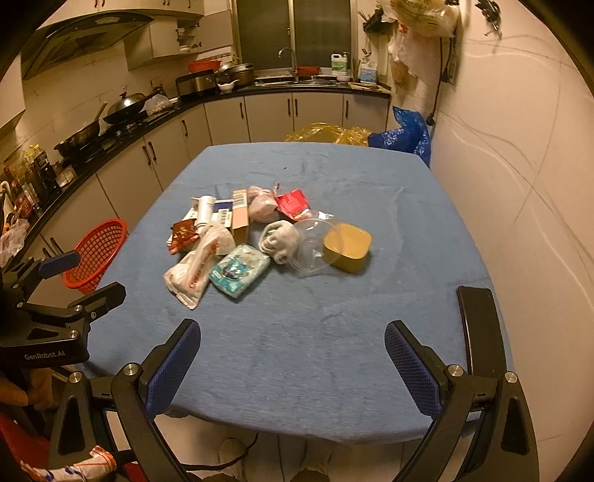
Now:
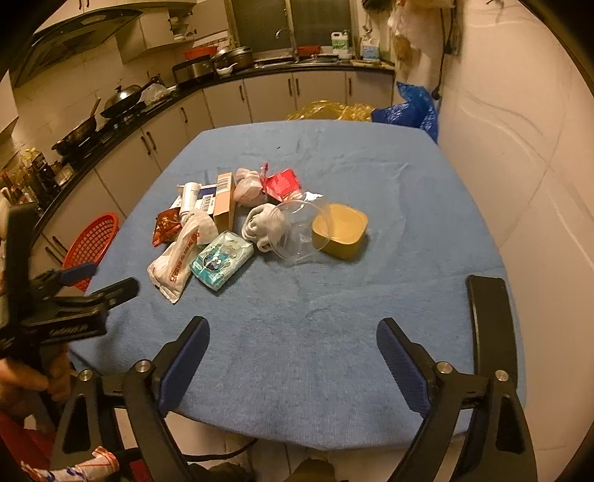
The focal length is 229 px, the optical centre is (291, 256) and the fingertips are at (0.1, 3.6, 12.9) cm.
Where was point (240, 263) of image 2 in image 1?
[258, 273]
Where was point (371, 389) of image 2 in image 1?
[381, 383]
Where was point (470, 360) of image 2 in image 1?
[463, 359]
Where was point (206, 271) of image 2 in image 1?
[226, 280]
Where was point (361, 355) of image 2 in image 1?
[370, 354]
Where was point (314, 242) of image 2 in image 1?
[325, 256]
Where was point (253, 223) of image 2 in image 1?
[273, 237]
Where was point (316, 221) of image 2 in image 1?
[328, 238]
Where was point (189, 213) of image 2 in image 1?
[207, 224]
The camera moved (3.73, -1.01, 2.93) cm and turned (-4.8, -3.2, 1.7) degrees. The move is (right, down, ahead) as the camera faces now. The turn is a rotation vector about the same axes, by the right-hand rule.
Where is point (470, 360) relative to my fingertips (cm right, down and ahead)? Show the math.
In image 1: (463, 359)
Lens distortion: significant, but it mostly cancels in the depth
Corrected for the turn = (463, 359) rotated by (4.8, 3.2, -1.7) degrees = (480, 335)
Parallax in y = 335 - 360 = -25 px
Pixels from centre = 335 - 256 = 79 px
Depth = (focal length * move down - pixels from centre * move ahead) / parallax = (229 * (-1.01) - 79 * 2.93) / (-25) = (-231.29 - 231.47) / (-25) = -462.76 / (-25) = 18.5 cm
Right of the camera: about 20.9 cm
Down from the camera: about 12.2 cm
Offset = (right, down, depth) - fingertips = (20.9, 12.2, 18.5) - (0.1, 3.6, 12.9) = (20.8, 8.6, 5.6) cm
Would the fingertips close on that exact spot? no
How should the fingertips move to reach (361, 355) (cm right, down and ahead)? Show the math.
In image 1: (370, 354)
Lens distortion: too large to triangulate
Depth: about 21.3 cm
Right of the camera: about 7.2 cm
Down from the camera: about 10.3 cm
Offset = (right, down, depth) - fingertips = (7.2, 10.3, 21.3) - (0.1, 3.6, 12.9) = (7.1, 6.7, 8.4) cm
Would the fingertips close on that exact spot? no
